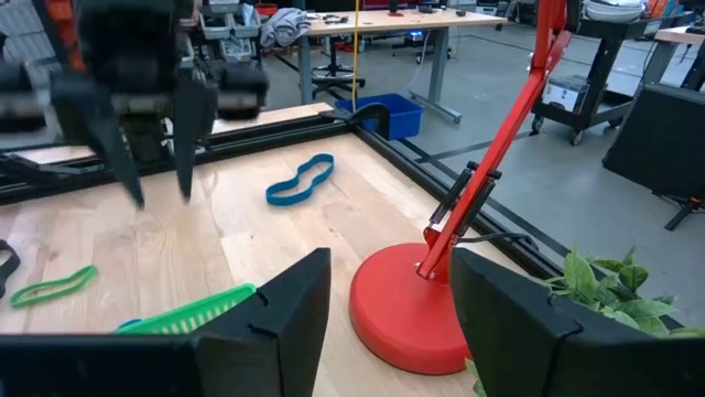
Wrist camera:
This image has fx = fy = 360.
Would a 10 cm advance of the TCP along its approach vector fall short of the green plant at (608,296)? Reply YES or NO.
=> NO
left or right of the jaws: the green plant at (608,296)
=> right
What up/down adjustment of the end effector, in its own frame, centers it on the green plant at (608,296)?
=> 5.7 cm down
